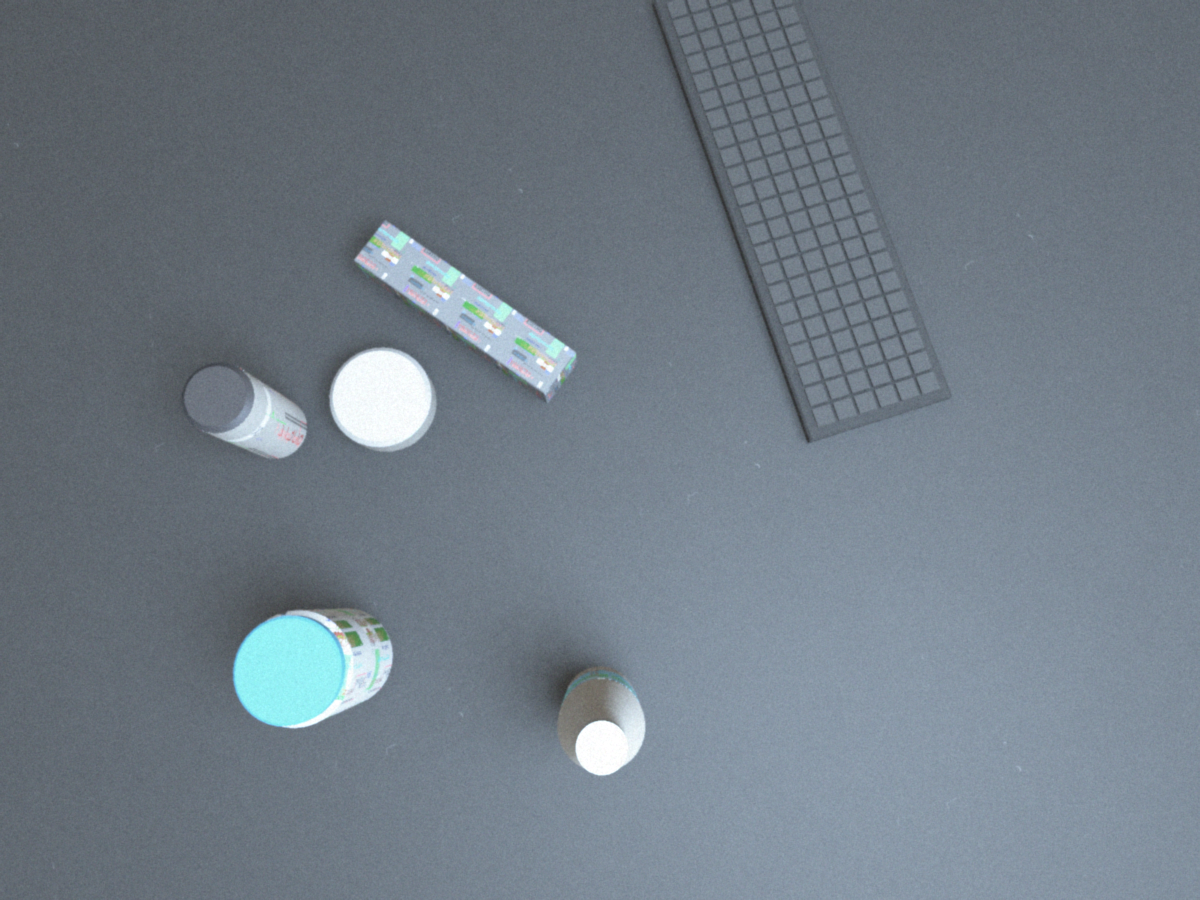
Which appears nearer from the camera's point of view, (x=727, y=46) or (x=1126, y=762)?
(x=1126, y=762)

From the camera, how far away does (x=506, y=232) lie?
32.90 inches

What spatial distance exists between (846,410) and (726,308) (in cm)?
13.8

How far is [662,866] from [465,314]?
1.575ft

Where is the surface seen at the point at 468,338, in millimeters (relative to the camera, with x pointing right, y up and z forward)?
(-110, 93, 776)

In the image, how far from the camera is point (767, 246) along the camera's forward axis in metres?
0.817

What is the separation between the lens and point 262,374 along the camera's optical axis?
2.672ft

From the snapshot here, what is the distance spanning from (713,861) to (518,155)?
2.071ft

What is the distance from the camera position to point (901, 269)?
817 millimetres

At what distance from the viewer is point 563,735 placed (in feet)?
2.044

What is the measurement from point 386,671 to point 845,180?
579 millimetres

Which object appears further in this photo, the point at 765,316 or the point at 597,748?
the point at 765,316

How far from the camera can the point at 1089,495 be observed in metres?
0.800

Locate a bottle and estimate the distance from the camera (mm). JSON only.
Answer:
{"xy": [601, 720], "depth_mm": 550}

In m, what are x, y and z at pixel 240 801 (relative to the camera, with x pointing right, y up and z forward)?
(-0.293, -0.287, 0.758)

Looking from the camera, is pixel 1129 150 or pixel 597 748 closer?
pixel 597 748

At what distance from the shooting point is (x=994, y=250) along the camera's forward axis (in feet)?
2.738

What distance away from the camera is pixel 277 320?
2.697 feet
